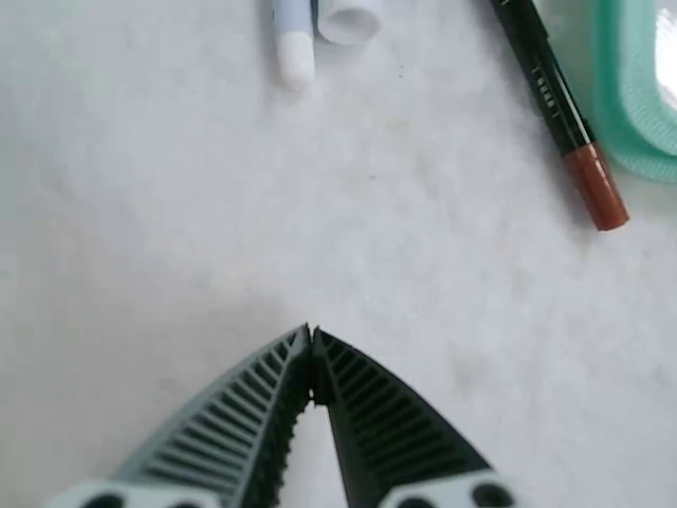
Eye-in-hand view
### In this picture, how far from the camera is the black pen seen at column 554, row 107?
13.8 cm

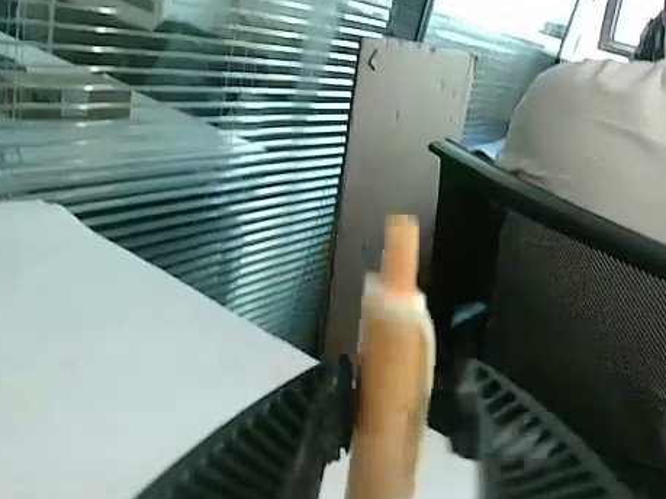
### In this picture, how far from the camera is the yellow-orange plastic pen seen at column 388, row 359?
12.9 cm

